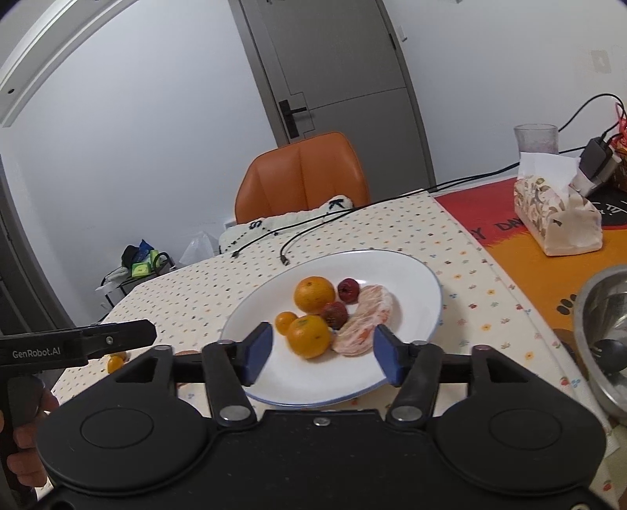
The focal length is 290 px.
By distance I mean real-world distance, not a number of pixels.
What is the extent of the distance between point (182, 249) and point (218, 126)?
0.889 metres

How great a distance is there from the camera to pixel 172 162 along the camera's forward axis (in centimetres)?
166.3

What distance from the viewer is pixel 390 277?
298 mm

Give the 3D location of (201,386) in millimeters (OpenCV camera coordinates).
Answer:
(-124, 130, 262)

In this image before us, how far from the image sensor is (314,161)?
91.1 cm

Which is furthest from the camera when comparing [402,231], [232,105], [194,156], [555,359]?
[194,156]

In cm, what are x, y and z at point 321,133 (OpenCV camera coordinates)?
(-0.6, -74.8, 162.5)

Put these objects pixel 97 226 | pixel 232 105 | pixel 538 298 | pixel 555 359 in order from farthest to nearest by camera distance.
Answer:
pixel 97 226
pixel 232 105
pixel 538 298
pixel 555 359

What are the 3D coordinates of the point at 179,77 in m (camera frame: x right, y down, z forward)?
(-0.902, -1.146, 1.422)

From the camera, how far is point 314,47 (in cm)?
139.2

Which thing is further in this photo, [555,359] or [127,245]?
[127,245]

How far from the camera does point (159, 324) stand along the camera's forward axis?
41.3cm

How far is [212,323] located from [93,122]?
216.2 centimetres

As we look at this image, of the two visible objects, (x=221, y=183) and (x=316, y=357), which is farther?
(x=221, y=183)

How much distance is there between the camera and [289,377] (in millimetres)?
240

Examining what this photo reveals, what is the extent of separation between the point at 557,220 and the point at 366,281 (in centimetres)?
23.2

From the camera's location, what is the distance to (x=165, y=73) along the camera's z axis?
139.9 cm

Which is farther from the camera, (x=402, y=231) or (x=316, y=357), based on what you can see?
(x=402, y=231)

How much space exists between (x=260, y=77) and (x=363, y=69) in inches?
23.98

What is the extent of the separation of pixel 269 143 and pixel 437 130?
0.988m

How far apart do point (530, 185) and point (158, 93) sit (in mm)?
2008

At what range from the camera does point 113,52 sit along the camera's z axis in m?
1.254

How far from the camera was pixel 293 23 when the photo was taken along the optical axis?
51.69 inches
